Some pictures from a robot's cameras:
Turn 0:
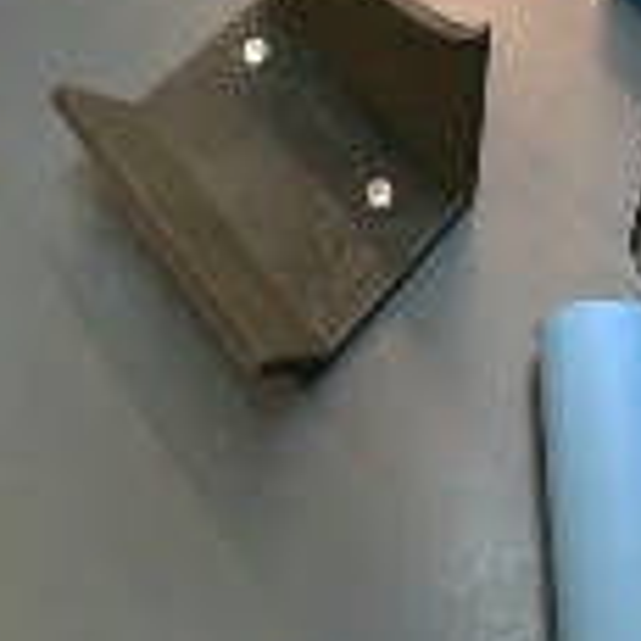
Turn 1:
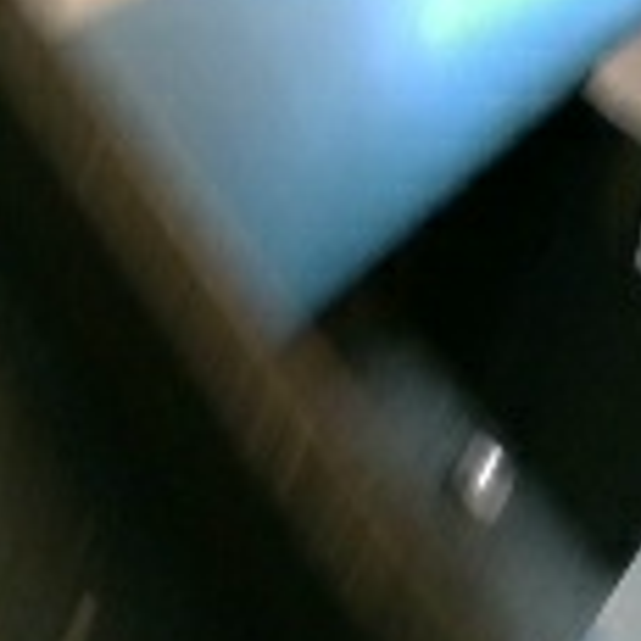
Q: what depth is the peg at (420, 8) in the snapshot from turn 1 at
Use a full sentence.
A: The peg at (420, 8) in the snapshot from turn 1 sits 11.1 centimetres from the camera.
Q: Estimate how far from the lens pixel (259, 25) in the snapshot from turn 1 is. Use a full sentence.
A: The camera is separated from pixel (259, 25) in the snapshot from turn 1 by 10.5 centimetres.
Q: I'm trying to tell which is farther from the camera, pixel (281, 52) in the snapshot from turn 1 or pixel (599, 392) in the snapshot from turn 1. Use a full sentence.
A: Of pixel (281, 52) in the snapshot from turn 1 and pixel (599, 392) in the snapshot from turn 1, the one sitting further away is pixel (599, 392) in the snapshot from turn 1.
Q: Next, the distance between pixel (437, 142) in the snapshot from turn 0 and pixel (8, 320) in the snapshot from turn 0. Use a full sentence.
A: Pixel (8, 320) in the snapshot from turn 0 lies at a distance from pixel (437, 142) in the snapshot from turn 0 of about 16.5 centimetres.
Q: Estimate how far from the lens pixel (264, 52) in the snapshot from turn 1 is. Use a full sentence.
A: Pixel (264, 52) in the snapshot from turn 1 sits 10.3 centimetres from the camera.
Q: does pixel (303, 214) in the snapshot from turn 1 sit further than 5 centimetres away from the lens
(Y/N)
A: Y
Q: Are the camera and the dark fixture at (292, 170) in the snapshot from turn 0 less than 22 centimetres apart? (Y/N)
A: N
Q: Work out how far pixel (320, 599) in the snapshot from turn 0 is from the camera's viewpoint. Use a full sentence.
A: The camera's distance to pixel (320, 599) in the snapshot from turn 0 comes out to 28.6 centimetres.
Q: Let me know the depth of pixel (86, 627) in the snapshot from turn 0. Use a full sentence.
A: Pixel (86, 627) in the snapshot from turn 0 is at a depth of 29.1 centimetres.
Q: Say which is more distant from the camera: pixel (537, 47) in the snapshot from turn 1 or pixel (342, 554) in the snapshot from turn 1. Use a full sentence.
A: Of pixel (537, 47) in the snapshot from turn 1 and pixel (342, 554) in the snapshot from turn 1, the camera is farther from pixel (537, 47) in the snapshot from turn 1.
